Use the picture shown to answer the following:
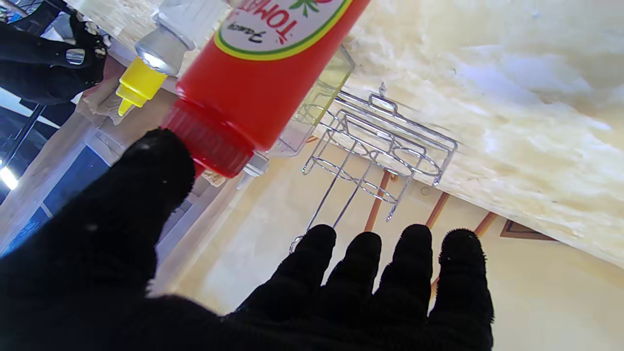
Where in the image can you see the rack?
(380, 146)

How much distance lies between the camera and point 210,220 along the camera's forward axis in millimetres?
525

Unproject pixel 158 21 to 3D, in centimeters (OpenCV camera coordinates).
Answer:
(-12.8, -13.5, 22.5)

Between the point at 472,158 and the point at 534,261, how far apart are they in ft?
0.680

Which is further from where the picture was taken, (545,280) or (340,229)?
(340,229)

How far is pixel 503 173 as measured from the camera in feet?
0.858

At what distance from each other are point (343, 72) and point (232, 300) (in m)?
0.404

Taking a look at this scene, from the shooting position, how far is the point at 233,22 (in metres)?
0.096

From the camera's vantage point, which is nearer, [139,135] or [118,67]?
[139,135]

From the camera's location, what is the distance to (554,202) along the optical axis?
0.259 metres

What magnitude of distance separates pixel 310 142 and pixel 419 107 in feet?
1.084

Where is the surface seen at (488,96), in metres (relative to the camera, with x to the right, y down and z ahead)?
(0.121, -0.056, 0.179)

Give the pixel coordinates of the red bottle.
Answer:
(263, 93)

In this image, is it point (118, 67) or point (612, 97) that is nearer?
point (612, 97)

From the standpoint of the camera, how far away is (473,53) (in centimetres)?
15.4

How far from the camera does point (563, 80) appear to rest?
0.138 m

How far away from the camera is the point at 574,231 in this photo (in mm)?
292

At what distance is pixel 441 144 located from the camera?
27.4 cm

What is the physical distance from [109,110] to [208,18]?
769mm
